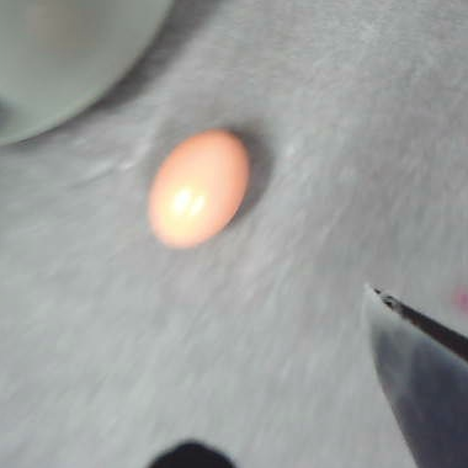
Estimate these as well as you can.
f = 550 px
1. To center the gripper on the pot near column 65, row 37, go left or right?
Left, that's it.
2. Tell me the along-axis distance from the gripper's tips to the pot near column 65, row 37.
Something like 134 mm.
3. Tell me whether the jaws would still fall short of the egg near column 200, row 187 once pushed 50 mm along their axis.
Yes
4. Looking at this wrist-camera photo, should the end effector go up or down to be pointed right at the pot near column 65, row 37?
Should be up.
